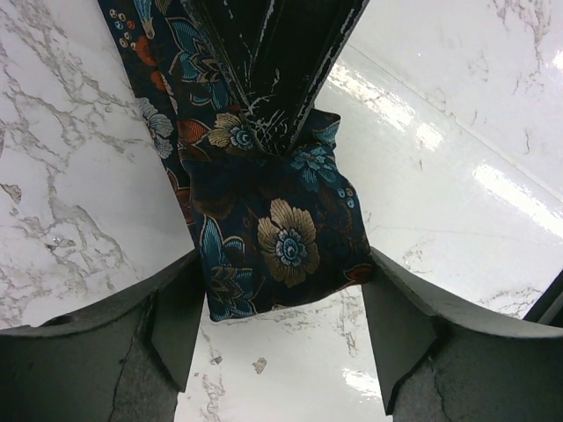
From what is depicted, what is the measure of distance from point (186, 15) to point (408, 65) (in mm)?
100

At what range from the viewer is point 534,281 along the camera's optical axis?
0.213m

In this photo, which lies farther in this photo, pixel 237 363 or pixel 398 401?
pixel 237 363

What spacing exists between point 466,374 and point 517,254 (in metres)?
0.178

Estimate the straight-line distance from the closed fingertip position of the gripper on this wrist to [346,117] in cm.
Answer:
7.1

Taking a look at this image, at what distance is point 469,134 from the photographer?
0.176 metres

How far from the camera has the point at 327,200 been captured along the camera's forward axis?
0.121 metres

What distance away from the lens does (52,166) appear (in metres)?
0.148

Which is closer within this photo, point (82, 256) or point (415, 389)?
point (415, 389)

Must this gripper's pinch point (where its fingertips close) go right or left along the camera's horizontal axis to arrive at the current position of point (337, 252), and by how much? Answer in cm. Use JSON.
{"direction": "right", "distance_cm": 1.9}

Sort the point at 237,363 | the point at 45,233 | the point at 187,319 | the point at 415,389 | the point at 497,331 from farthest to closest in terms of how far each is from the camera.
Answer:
the point at 237,363 > the point at 45,233 > the point at 187,319 > the point at 415,389 > the point at 497,331

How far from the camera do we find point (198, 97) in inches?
5.42

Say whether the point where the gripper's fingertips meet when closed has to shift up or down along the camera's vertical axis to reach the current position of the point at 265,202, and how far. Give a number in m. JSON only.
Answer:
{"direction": "up", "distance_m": 0.022}

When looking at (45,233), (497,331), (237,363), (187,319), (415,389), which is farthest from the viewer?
(237,363)

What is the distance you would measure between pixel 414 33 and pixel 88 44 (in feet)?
0.460

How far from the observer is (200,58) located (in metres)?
0.136

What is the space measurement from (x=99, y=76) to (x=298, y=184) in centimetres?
9.5

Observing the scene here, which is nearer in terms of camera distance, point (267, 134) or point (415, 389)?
point (415, 389)

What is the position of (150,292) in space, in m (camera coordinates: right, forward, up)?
(-0.037, 0.094, -0.022)

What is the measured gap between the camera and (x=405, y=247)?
0.624 feet

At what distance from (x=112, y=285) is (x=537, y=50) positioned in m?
0.239

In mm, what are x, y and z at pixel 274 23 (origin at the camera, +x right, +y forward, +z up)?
(-4, 106, 58)

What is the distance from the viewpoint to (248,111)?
0.127 metres

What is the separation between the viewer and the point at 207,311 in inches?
7.16

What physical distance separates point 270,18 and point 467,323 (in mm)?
99

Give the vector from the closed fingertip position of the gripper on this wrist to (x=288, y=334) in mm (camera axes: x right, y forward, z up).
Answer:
(3, 46, -51)

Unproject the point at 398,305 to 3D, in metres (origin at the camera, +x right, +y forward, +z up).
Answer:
(0.032, 0.099, -0.027)
